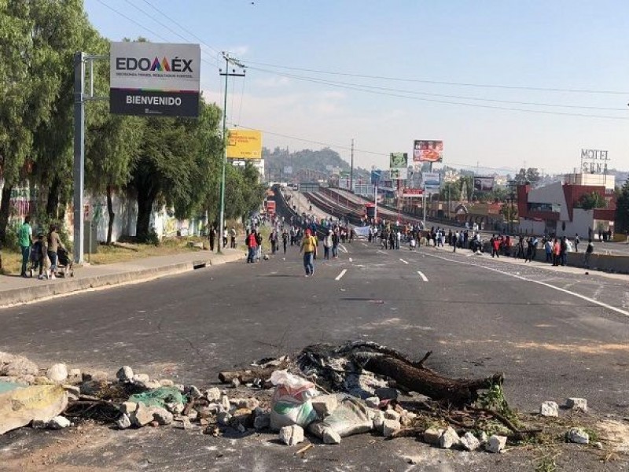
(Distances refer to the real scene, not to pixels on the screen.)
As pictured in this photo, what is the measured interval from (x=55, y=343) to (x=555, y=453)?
7.53m

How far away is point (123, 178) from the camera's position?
31.0 meters

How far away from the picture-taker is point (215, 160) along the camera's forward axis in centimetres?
4231

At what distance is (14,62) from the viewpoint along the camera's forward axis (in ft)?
63.1

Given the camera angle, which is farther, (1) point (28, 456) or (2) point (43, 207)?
(2) point (43, 207)

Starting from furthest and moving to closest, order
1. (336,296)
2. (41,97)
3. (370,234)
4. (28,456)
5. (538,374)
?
(370,234), (41,97), (336,296), (538,374), (28,456)

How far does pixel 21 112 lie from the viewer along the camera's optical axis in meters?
20.0

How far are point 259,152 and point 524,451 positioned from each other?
224 feet

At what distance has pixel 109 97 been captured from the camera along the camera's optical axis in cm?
2228

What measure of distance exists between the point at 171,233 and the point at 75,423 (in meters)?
47.0

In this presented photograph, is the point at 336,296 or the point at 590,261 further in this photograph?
the point at 590,261

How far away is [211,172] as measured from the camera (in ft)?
137

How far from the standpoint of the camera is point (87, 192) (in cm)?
3181

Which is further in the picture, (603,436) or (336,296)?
(336,296)

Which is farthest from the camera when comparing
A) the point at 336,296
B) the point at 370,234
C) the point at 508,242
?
the point at 370,234

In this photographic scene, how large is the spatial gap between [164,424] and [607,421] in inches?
171

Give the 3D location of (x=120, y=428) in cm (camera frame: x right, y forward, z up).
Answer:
(-179, 612, -177)

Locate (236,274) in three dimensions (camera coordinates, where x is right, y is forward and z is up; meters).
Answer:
(-3.01, 25.52, -1.47)

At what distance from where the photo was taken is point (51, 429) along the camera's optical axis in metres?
6.13

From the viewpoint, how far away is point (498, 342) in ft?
35.7

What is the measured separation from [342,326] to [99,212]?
27536 mm

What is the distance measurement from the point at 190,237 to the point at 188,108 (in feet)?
116

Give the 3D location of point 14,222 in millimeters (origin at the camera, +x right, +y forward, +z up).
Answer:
(-11806, 26094, 542)
